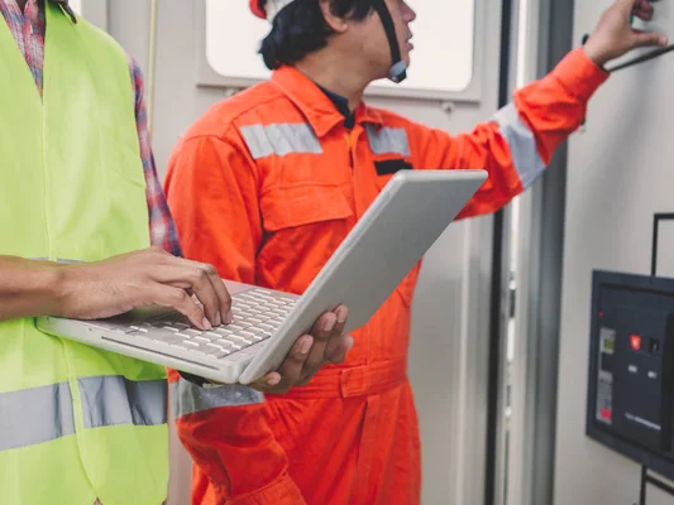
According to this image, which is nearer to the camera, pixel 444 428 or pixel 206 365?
pixel 206 365

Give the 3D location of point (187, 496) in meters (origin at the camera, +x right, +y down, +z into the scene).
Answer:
(-0.40, 0.65, 1.64)

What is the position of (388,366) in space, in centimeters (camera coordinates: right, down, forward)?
(12, 26, 140)

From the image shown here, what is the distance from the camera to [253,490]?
3.90ft

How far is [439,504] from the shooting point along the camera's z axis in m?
1.87

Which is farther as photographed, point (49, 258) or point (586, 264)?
point (586, 264)

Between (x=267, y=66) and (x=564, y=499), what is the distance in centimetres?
133

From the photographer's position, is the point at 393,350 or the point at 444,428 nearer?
the point at 393,350

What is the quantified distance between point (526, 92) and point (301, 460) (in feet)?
3.41

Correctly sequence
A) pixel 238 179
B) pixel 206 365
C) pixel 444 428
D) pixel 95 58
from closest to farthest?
pixel 206 365 → pixel 95 58 → pixel 238 179 → pixel 444 428

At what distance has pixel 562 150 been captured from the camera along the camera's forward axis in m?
1.69

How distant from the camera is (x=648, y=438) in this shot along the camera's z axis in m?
1.28

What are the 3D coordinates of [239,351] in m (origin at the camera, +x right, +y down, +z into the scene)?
(-0.11, 0.11, 0.71)

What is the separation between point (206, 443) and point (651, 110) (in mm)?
1131

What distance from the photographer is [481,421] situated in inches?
74.1

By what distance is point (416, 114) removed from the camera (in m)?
1.81

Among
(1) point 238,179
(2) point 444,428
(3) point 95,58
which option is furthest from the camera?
(2) point 444,428

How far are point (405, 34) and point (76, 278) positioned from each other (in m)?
1.08

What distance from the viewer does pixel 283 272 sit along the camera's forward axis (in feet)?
4.46

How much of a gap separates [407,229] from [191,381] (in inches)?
18.8

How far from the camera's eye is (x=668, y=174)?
124cm

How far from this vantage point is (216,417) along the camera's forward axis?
1183mm

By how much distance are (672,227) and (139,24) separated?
1322 mm
